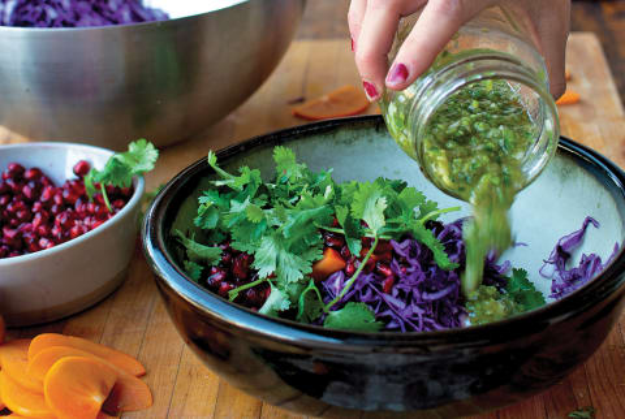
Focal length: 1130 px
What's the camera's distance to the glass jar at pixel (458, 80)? Around 52.6 centimeters.
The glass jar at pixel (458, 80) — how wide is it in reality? Around 8.0 centimeters.
